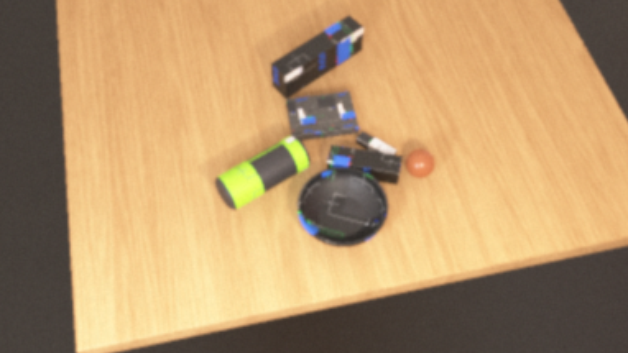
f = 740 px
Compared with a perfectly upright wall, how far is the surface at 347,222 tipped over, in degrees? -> 90
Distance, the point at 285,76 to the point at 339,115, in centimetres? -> 10.2
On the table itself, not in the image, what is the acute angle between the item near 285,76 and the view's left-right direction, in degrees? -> 40
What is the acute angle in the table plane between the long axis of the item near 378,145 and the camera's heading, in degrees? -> 54
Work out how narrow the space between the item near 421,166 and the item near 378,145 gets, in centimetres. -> 2.1
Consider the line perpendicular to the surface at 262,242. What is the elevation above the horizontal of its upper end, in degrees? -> 90
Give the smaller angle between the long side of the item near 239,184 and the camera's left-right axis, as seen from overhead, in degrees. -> 35
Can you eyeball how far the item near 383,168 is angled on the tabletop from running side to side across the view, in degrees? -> 11
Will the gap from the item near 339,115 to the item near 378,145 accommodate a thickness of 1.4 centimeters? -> No
